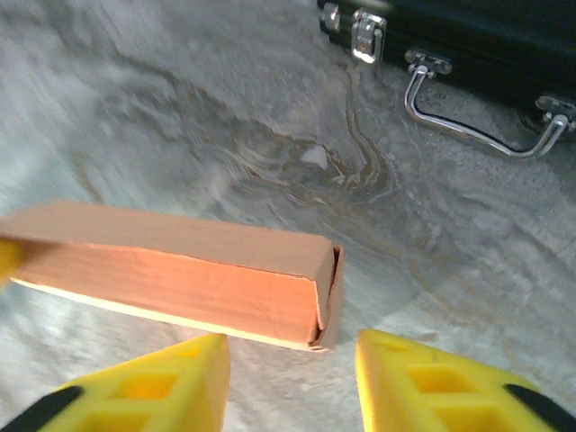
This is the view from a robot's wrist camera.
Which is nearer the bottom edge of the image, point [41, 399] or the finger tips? Point [41, 399].
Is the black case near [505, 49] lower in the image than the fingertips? No.
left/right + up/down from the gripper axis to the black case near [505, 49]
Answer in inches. Right by 5.3 in, then up by 2.9 in.
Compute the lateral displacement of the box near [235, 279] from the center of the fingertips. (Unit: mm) Left by 24 mm.
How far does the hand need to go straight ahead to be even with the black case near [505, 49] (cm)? 17.3 cm.
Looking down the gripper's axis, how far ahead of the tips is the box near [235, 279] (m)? 0.054 m.
